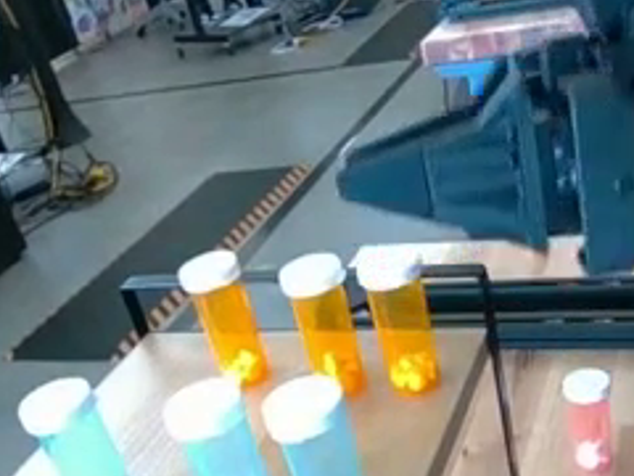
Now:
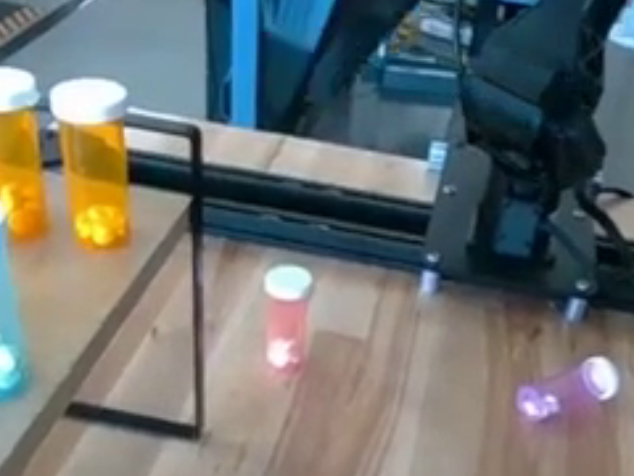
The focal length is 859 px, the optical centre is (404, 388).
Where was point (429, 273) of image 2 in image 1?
out of view
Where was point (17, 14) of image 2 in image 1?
[288, 175]
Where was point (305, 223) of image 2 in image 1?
[589, 320]
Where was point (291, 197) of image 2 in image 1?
[570, 296]
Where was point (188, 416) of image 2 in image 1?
out of view
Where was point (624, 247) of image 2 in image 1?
out of view
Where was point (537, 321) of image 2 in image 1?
out of view
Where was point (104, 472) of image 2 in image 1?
out of view
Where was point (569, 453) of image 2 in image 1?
out of view
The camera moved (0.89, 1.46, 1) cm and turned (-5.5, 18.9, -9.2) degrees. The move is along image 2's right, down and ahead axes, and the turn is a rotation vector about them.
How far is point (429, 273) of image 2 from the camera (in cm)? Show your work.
Same point in image 1: out of view, so can't triangulate
Depth ≈ 61.1 cm
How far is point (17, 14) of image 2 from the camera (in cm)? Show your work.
Same point in image 1: (288, 175)
Lens distortion: small
Without the rotation = (288, 175) rotated by (5.5, -18.9, 9.2) degrees = (16, 15)
Disparity in x = 16 - 17 = -1 px, too small to triangulate
Depth ≈ 314.0 cm
